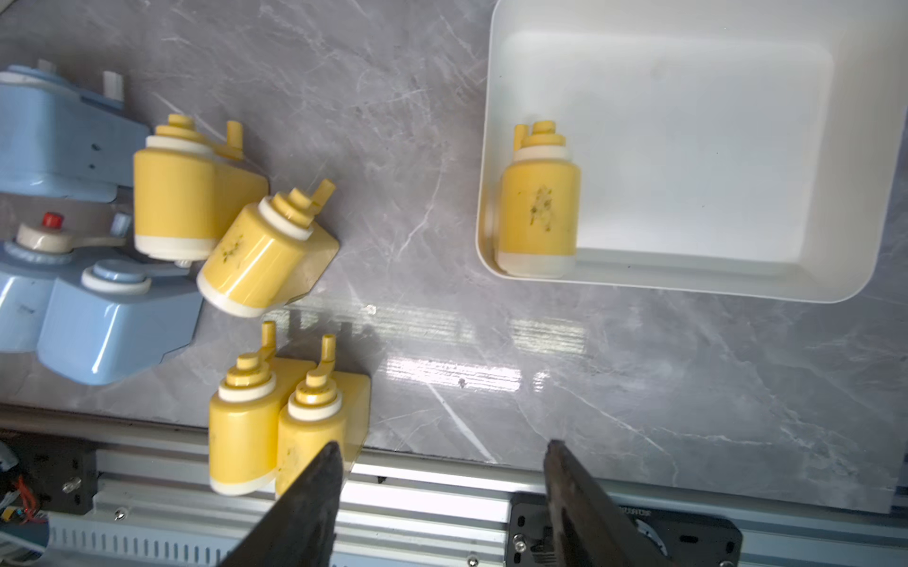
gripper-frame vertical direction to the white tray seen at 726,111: up
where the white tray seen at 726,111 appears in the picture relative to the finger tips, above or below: above
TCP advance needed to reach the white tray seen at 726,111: 21.2 centimetres
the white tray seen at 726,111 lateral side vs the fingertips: right
